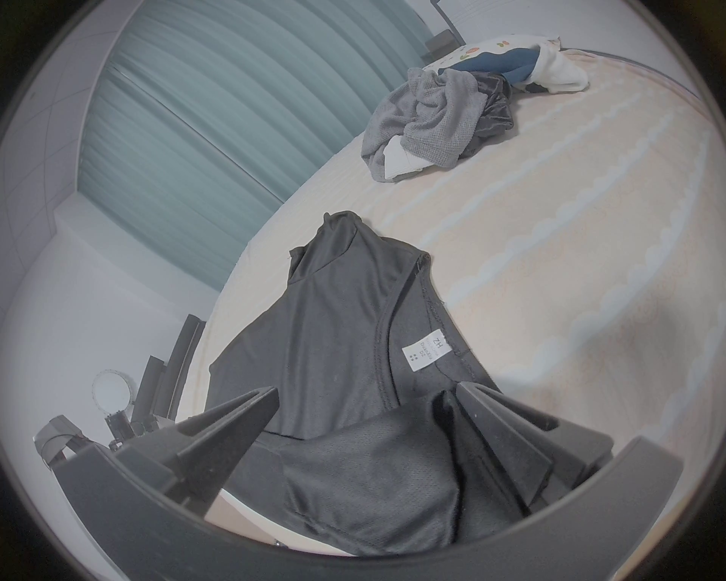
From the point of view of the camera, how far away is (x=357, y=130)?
1.147 meters

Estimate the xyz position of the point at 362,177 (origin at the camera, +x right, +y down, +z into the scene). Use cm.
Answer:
(0.0, -26.8, 42.9)

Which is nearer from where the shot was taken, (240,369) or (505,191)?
(505,191)

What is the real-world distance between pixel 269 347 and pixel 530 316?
0.328 metres

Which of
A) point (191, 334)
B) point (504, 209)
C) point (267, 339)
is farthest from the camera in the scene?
point (191, 334)

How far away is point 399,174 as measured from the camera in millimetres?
285

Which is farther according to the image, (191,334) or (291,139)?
(191,334)

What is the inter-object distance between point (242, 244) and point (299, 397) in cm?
206.0

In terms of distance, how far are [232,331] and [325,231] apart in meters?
0.420

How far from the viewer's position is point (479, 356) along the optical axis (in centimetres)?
11.3

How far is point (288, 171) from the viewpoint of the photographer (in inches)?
52.47

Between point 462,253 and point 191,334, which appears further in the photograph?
point 191,334

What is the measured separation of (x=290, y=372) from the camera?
0.223m

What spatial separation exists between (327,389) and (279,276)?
1.122 feet

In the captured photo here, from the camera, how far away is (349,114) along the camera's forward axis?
41.80 inches

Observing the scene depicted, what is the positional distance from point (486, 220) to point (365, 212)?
206mm

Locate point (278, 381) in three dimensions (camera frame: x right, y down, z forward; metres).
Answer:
(-0.110, 0.118, 0.232)

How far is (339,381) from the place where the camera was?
0.560ft

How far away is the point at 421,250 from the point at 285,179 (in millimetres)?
1603

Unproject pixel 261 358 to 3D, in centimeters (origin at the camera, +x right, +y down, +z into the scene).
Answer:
(-16.8, 11.2, 29.4)

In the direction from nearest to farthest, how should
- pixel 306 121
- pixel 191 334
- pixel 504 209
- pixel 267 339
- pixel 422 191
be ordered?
pixel 504 209 < pixel 422 191 < pixel 267 339 < pixel 306 121 < pixel 191 334

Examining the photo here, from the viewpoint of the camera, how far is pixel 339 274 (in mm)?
261

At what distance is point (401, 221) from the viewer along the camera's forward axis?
24.0 cm
